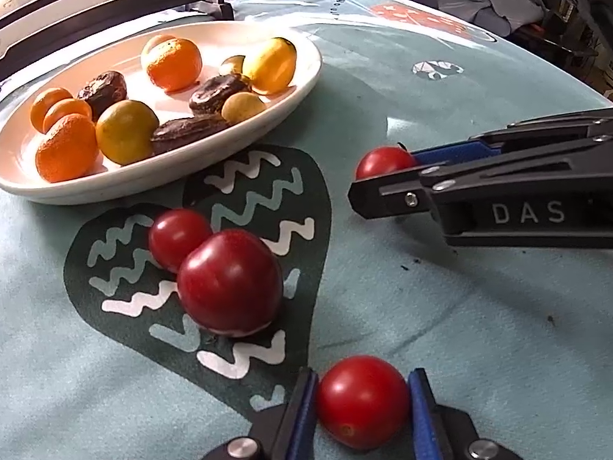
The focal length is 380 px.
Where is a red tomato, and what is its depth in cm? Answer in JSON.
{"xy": [362, 395], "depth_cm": 10.7}
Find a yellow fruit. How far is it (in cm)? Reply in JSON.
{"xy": [125, 127], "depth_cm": 15.9}
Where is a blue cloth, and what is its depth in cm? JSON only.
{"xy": [54, 384], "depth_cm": 11.4}
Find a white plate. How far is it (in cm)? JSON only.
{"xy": [220, 39], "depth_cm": 28.3}
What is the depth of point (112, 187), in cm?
14.3
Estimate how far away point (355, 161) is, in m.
0.21
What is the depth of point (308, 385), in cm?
10.8
